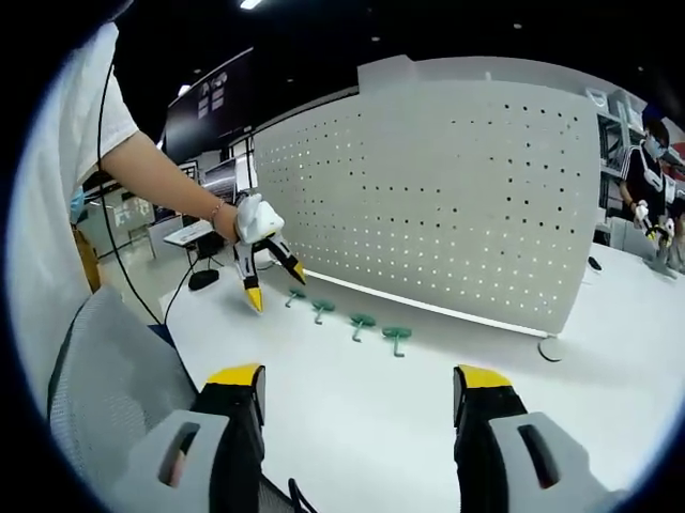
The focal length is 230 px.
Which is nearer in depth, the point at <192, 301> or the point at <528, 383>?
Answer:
The point at <528, 383>
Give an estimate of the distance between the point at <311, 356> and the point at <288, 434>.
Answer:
12.7 centimetres
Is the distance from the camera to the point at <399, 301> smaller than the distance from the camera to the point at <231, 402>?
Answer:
No
